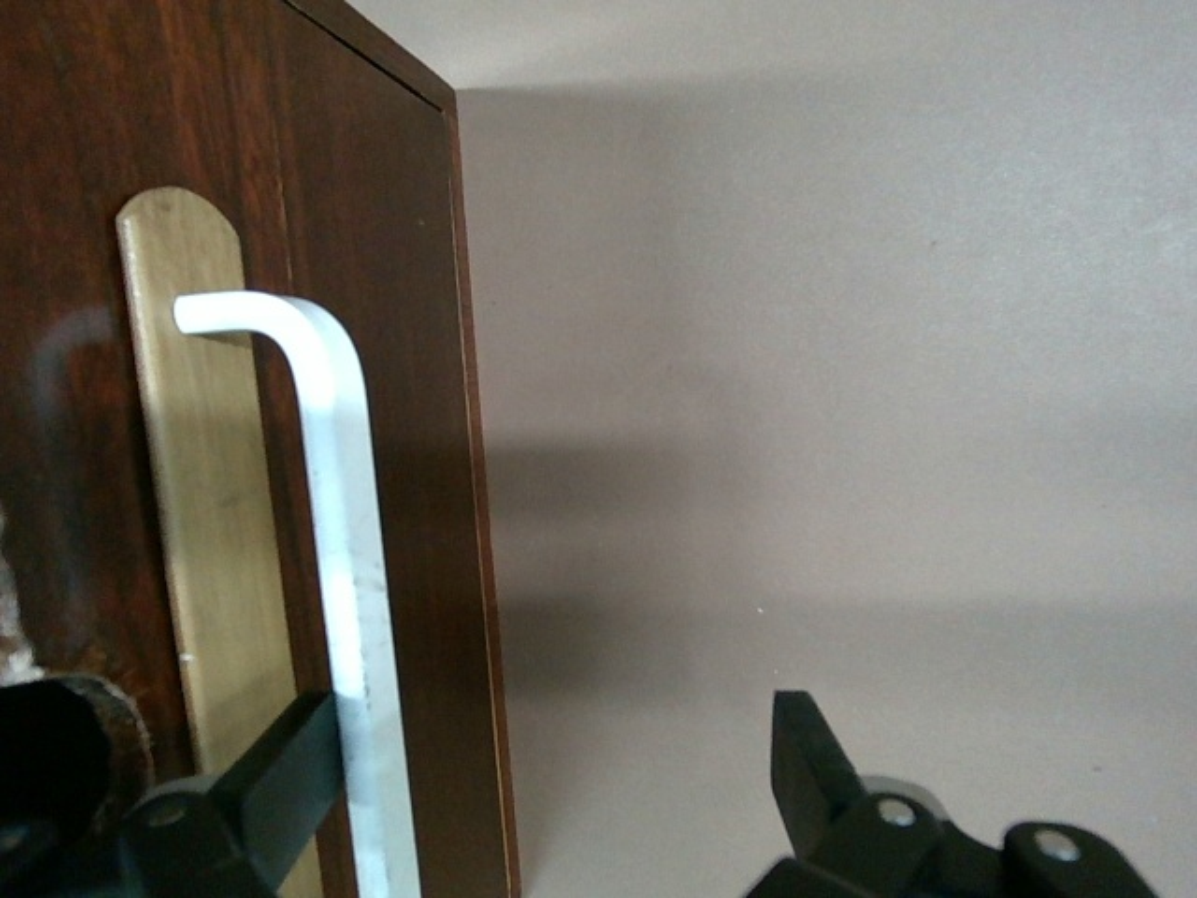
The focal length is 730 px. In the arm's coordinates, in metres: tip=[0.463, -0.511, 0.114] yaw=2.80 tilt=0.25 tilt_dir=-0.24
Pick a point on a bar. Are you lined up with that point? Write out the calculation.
Bar: pixel (346, 562)
Where the gripper would land: (655, 580)
Error right in the picture: about -0.030 m
Error up in the picture: about 0.047 m
Picture right, in the arm's axes = (cos(yaw), sin(yaw)) = (cos(2.80), sin(2.80)) = (-0.942, 0.335)
Picture up, in the arm's axes = (-sin(yaw), cos(yaw)) = (-0.335, -0.942)
Move = error right * picture right + error up * picture up = -0.030 * (-0.942, 0.335) + 0.047 * (-0.335, -0.942) = (0.013, -0.054) m
Target = tip + move = (0.463, -0.511) + (0.013, -0.054) = (0.476, -0.565) m
Distance to move = sqrt(0.013^2 + (-0.054)^2) = 0.056 m
Lined up (within 0.02 m)? 0.056 >= 0.02, so no
